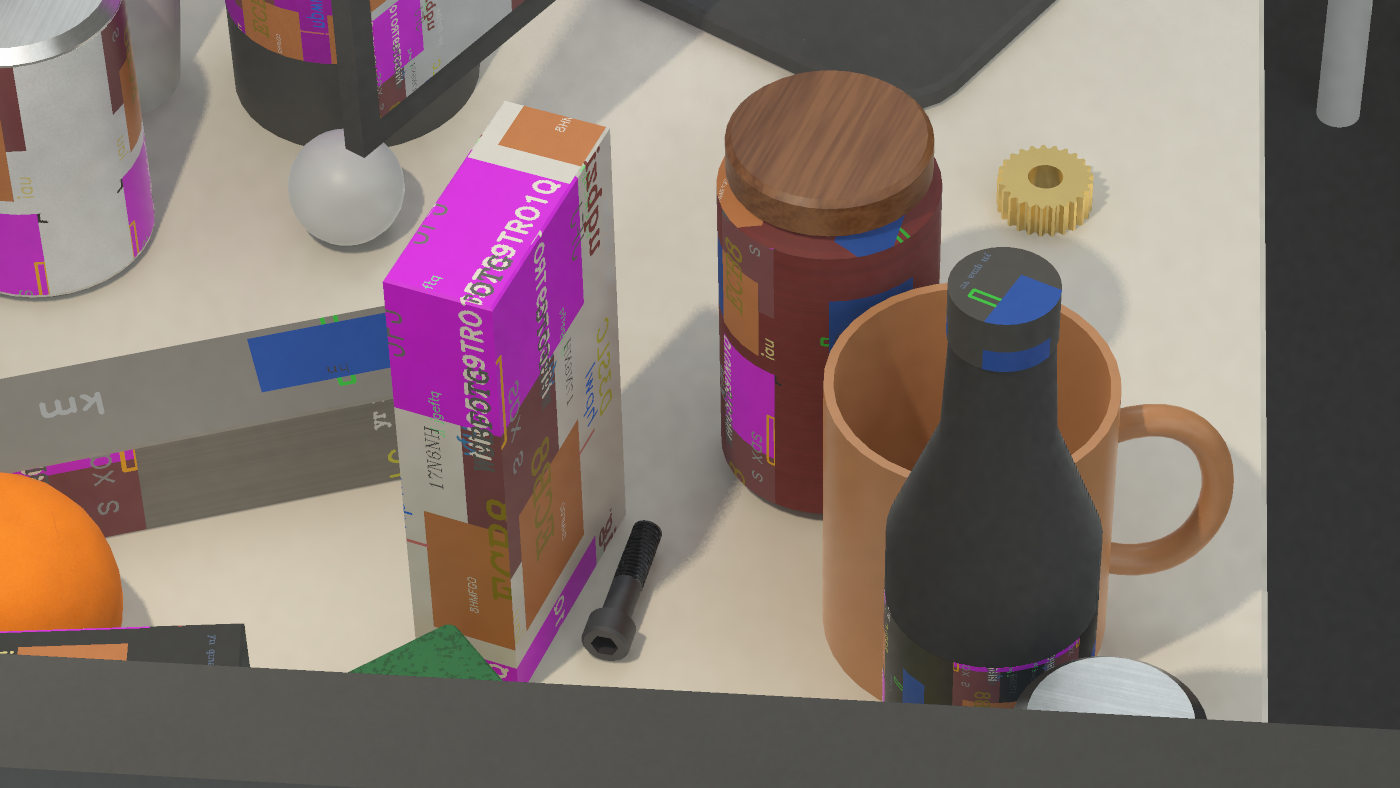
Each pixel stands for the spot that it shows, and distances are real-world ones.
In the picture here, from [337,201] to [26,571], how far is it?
0.226m

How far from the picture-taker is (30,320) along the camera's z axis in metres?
1.485

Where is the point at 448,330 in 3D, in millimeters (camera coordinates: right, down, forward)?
(-72, -18, 1256)

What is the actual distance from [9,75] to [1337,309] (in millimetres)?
1449

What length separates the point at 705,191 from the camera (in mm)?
1526

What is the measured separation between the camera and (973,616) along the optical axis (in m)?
1.197

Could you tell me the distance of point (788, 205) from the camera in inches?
51.96

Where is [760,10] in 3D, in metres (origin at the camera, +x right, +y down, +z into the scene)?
(0.022, -0.138, 1.580)

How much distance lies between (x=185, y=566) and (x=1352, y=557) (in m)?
1.296

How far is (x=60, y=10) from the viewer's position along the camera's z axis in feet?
4.688

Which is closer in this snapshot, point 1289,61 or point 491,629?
point 491,629

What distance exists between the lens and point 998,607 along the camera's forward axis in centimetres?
119.3

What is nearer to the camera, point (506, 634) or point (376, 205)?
point (506, 634)

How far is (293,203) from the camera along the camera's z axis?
58.76 inches

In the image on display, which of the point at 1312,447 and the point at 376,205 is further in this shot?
the point at 1312,447

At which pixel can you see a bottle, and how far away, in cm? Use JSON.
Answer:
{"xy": [992, 506], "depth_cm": 118.1}

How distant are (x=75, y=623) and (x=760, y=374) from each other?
22.7 cm

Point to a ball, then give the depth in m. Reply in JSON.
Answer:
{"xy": [345, 190], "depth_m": 1.481}

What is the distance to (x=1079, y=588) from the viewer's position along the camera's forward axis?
1.202 m
